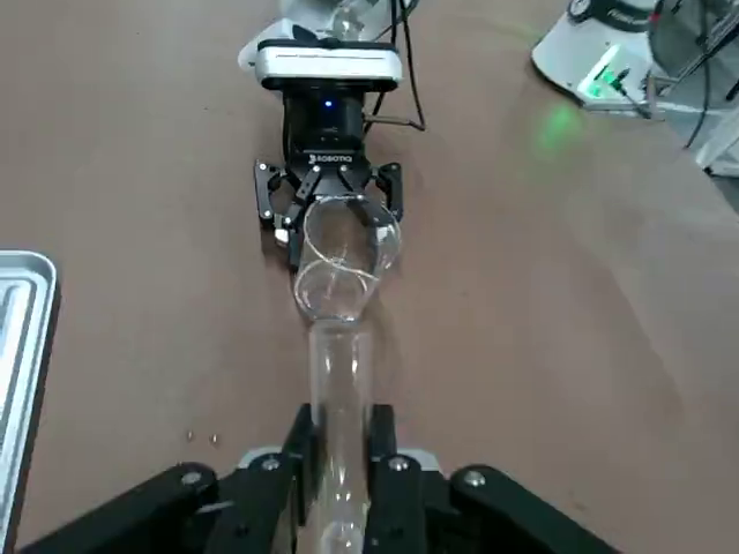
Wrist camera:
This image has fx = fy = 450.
[request] Measure the spot at pixel <507, 212> to the spot at pixel <418, 290>, straight line.
A) 4 inches
B) 7 inches
[reply] B
[request] How far does the camera sit from the spot at pixel <558, 256>?
A) 21 inches
B) 33 inches
[reply] A
[request] Estimate the camera's range to the spot at pixel <641, 55>.
A) 29 inches
B) 19 inches
[reply] A
[request] From where this photo was taken, how far away is the spot at pixel <224, 238>?
A) 9 inches
B) 17 inches
[reply] B
